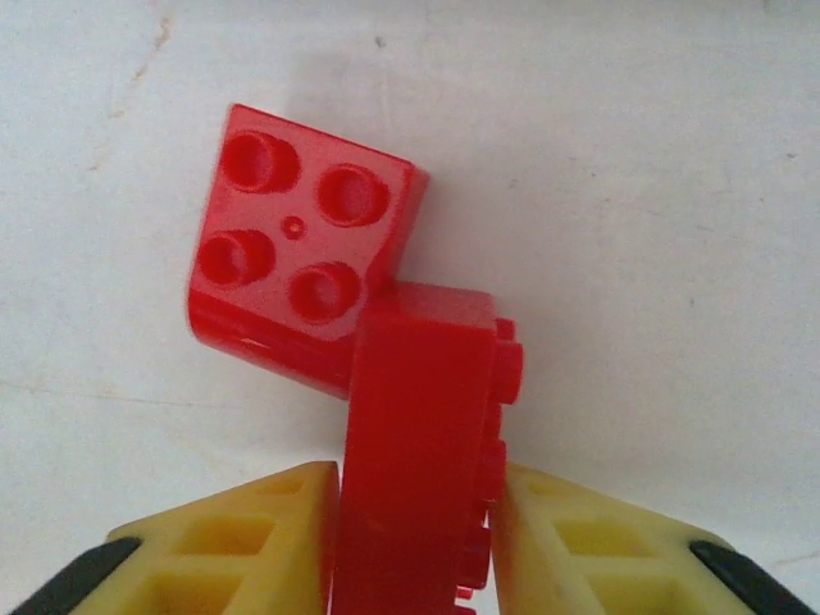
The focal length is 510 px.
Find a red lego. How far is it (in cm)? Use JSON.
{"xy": [437, 364], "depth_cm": 6.9}
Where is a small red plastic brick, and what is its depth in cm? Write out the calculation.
Position in the image: (311, 210)
Edge pixels: (255, 361), (332, 136)
Span in the image = sqrt((332 - 255)**2 + (361 - 136)**2) = 238 px
True span ~ 4.0 cm
Depth = focal length * true span / span in the image = 510 * 4.0 / 238 = 8.6 cm
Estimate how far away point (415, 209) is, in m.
0.091
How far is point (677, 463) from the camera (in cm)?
9.6
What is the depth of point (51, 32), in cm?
10.1
